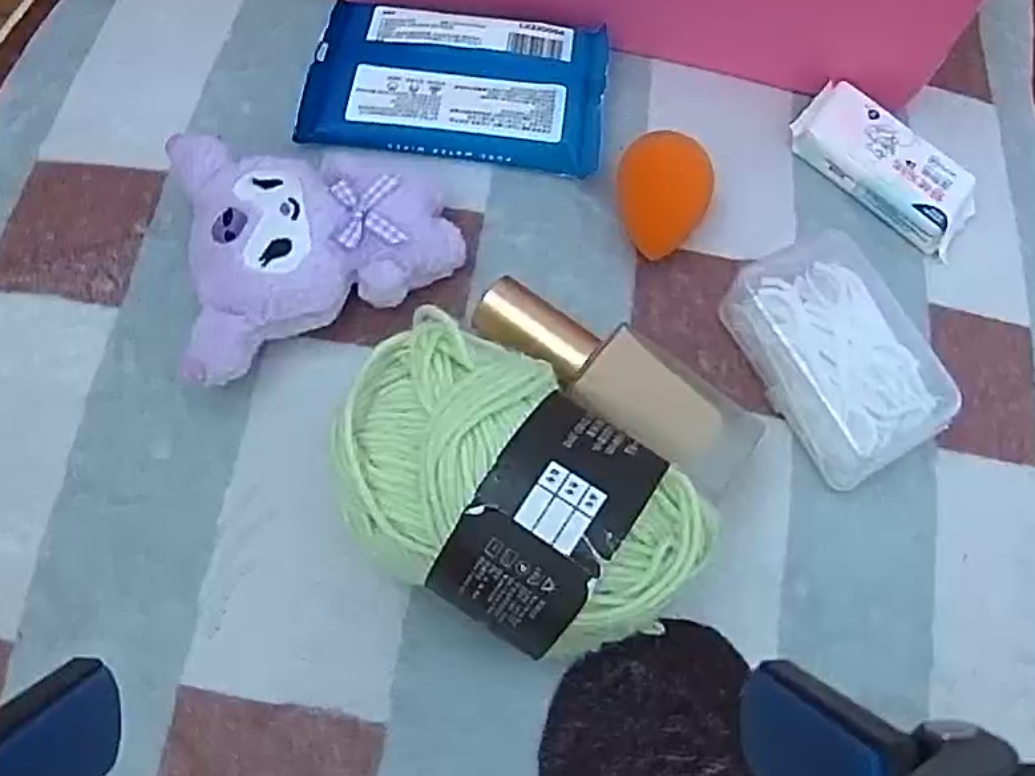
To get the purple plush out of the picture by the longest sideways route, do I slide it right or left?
right
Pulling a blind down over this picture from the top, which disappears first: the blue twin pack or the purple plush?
the blue twin pack
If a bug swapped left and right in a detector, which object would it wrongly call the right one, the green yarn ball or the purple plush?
the purple plush
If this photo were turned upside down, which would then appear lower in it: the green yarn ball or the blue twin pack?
the blue twin pack
